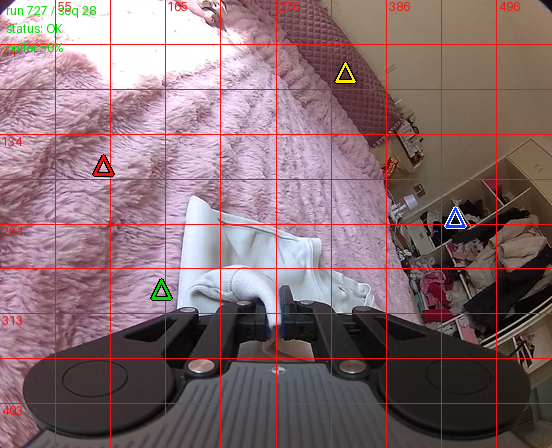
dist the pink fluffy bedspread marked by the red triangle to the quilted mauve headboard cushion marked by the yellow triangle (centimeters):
177
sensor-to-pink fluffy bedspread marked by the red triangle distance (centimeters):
15
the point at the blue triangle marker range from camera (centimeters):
235
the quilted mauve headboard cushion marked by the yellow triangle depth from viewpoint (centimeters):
146
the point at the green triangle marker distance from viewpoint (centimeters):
15
